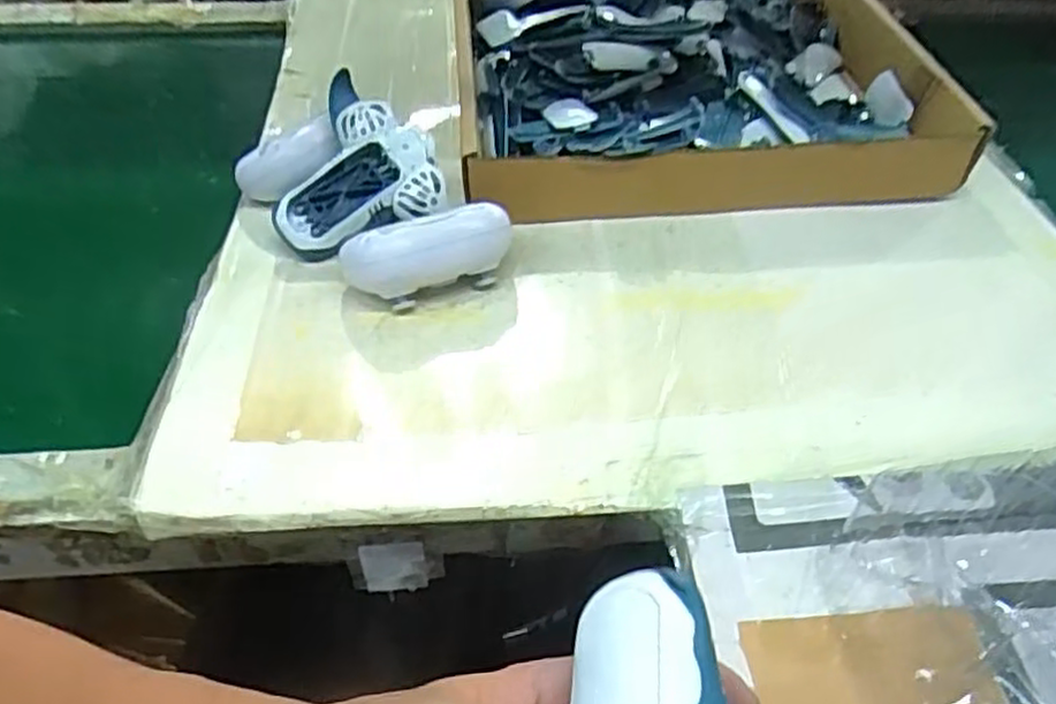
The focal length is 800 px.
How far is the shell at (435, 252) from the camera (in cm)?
51.7
